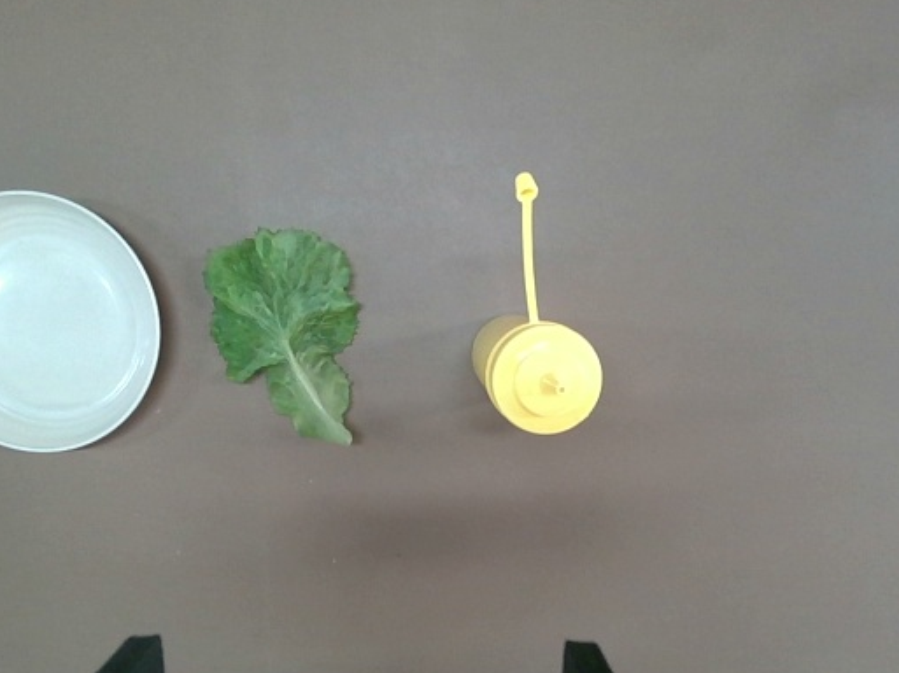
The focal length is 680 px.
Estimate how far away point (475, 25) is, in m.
0.497
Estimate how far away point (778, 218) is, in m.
0.517
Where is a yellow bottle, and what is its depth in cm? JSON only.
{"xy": [537, 368], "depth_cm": 36.6}
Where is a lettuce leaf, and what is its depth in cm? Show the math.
Location: (288, 311)
Endpoints: (282, 230), (282, 412)
Size in the image = 412 − 230 = 182 px
True size ≈ 14.3 cm
Depth = focal length × true size / size in the image = 680 × 14.3 / 182 = 53.4 cm
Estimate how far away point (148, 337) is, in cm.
52.8
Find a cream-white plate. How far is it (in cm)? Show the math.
Location: (30, 304)
Endpoints: (31, 191), (31, 451)
Size in the image = 451 − 191 = 260 px
True size ≈ 20.0 cm
Depth = focal length × true size / size in the image = 680 × 20.0 / 260 = 52.3 cm
